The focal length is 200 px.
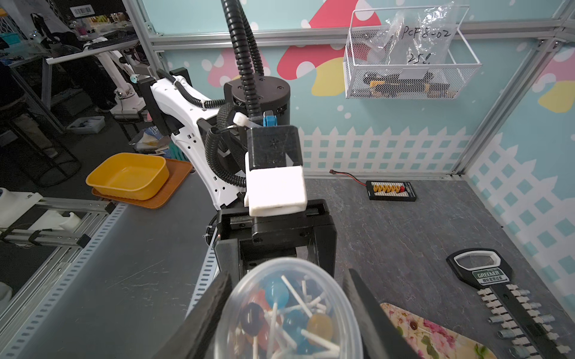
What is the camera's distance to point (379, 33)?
1.567 feet

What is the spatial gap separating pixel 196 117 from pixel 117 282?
0.498m

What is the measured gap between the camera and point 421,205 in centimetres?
64.2

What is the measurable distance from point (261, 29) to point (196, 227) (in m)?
0.559

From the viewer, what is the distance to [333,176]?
750mm

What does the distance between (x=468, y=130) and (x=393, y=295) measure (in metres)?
0.581

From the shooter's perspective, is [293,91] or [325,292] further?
[293,91]

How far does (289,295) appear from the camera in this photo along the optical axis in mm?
79

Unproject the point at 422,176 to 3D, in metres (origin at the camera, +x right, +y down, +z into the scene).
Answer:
(0.524, 0.009, 0.755)

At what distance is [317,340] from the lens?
7.0 centimetres

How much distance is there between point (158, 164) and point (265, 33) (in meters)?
0.578

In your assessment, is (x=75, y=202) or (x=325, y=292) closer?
(x=325, y=292)

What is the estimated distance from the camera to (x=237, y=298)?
7.6 cm

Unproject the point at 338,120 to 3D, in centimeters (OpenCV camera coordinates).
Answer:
(18.9, -16.9, 68.4)

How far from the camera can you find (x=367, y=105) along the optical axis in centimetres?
64.3

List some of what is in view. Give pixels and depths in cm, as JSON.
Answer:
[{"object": "floral tray", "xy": [436, 339], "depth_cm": 40.9}]

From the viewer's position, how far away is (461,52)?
1.531 ft

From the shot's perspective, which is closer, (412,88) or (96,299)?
(412,88)
